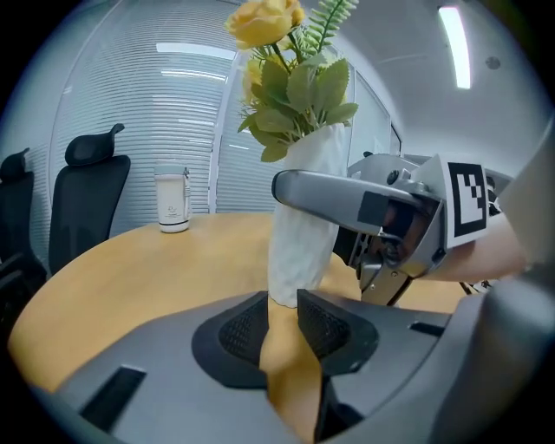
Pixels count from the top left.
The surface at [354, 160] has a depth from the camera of 1.111 m.
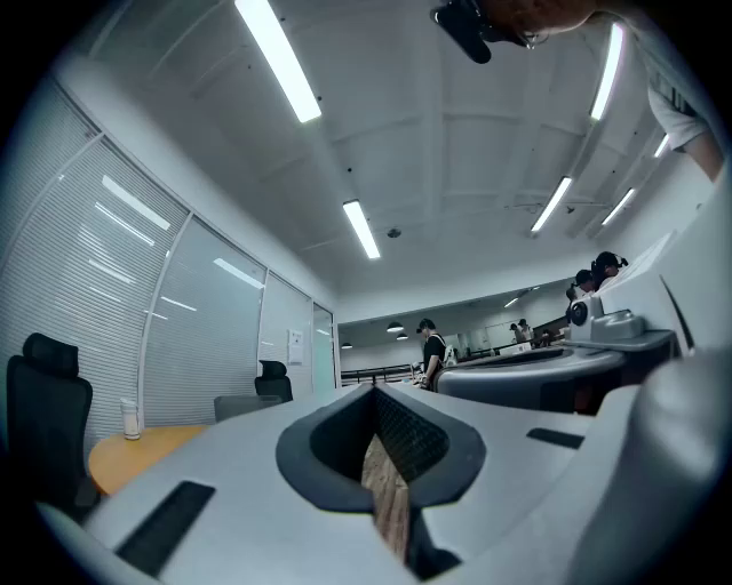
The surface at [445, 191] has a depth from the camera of 2.593 m.
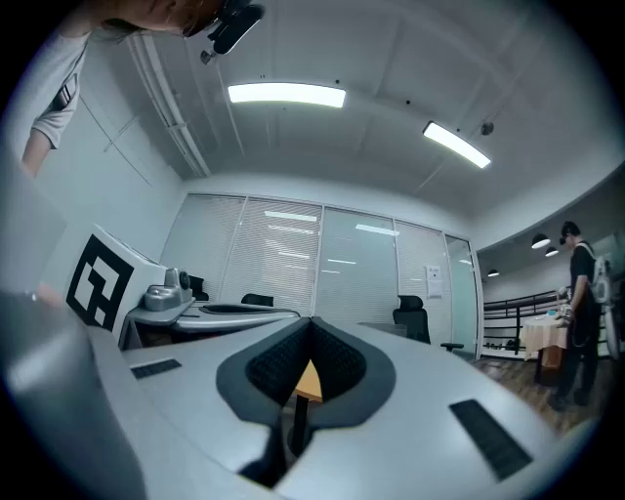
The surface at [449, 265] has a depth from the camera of 1.914 m.
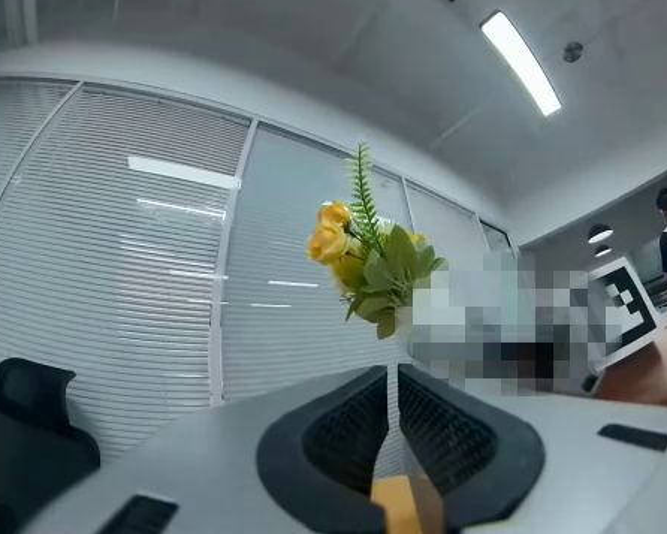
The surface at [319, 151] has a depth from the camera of 1.293 m.
